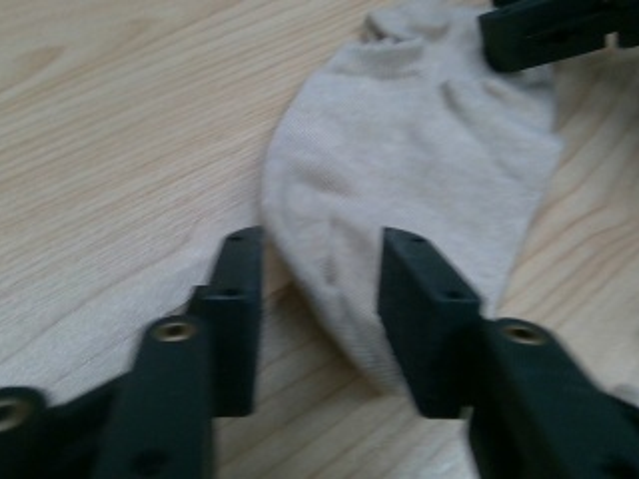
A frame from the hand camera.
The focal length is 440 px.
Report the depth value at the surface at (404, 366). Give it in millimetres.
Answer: Around 84mm
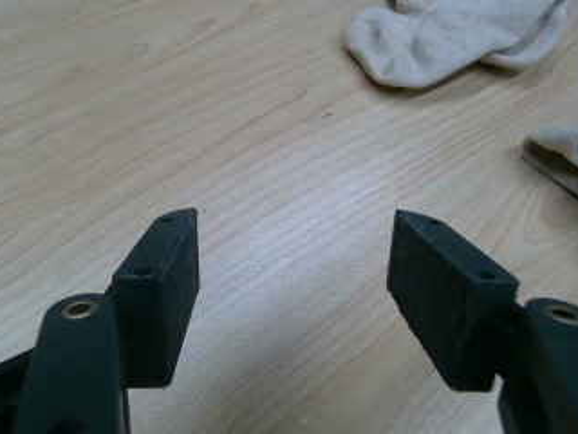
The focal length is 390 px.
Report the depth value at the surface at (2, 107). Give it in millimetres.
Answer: Around 196mm
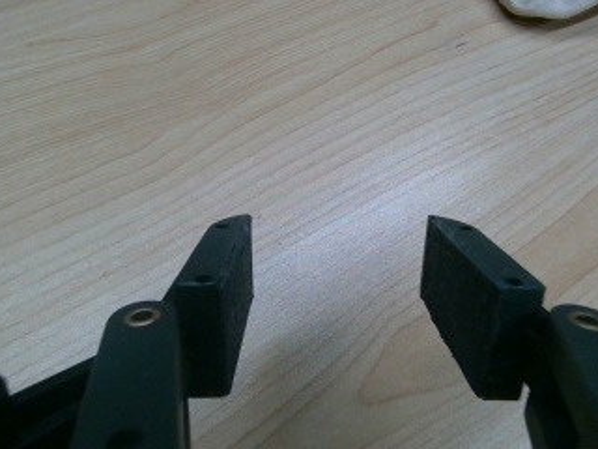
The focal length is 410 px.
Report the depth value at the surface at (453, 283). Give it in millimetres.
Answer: Around 86mm
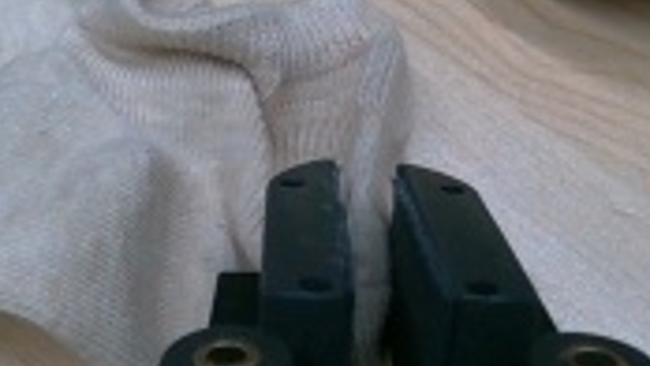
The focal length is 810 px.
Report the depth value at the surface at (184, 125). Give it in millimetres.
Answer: Around 110mm
